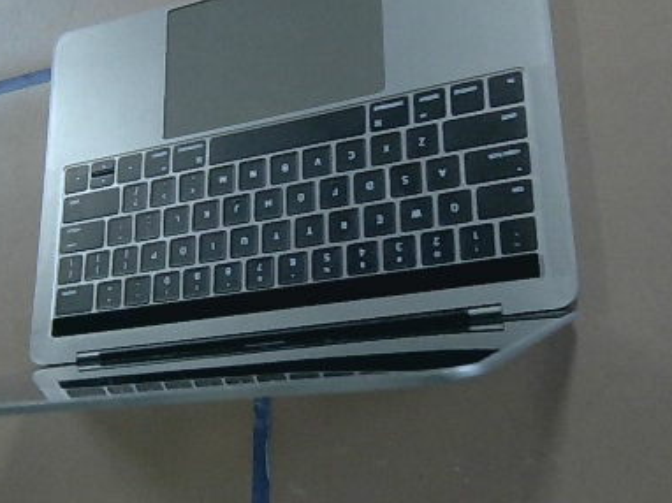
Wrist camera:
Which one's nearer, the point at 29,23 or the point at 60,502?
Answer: the point at 60,502
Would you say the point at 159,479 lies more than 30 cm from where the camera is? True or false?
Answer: true
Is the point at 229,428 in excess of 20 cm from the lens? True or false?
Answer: true
